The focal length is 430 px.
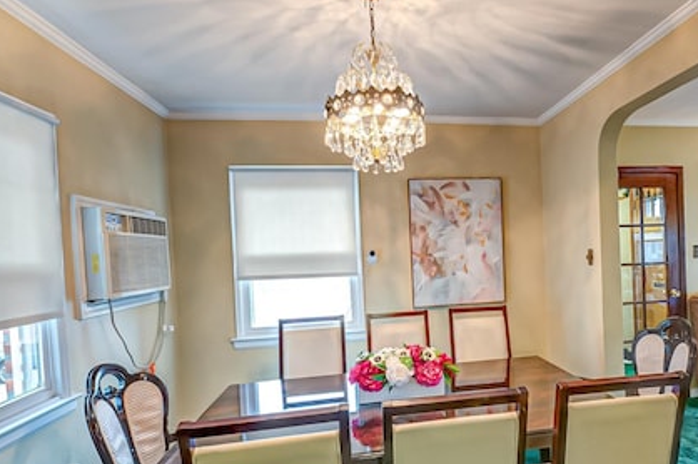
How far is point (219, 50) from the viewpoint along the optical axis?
96.8 inches

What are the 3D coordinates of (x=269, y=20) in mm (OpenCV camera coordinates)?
(-349, -997, 2103)

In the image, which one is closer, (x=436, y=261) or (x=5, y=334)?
(x=5, y=334)

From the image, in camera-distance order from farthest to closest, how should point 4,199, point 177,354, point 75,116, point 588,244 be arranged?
point 177,354 > point 588,244 > point 75,116 > point 4,199

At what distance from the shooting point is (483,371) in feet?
8.16

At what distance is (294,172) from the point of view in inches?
140

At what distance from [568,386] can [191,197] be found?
120 inches

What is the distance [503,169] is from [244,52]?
7.53 feet

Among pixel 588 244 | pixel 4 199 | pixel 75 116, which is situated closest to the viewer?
pixel 4 199

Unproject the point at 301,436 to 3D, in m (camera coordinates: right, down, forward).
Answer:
(-0.13, 0.61, 1.31)

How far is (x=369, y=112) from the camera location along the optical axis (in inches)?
71.3

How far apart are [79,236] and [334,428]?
5.73ft

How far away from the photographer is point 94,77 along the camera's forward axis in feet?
8.61

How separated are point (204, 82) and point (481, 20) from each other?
1.81 metres

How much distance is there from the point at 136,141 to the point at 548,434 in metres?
2.95

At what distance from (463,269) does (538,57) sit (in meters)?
1.80

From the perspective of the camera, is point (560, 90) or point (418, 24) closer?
point (418, 24)

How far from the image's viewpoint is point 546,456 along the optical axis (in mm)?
2209

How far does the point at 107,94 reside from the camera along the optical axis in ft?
9.02

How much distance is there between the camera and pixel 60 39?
2301 mm

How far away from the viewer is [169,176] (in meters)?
3.54

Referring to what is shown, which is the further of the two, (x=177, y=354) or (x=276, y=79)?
(x=177, y=354)

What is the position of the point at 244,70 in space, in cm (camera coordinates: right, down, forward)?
(-60, -98, 272)
